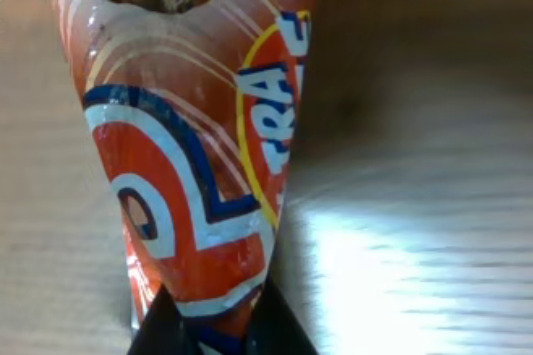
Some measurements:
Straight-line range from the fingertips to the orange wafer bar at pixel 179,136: 1.6 in.
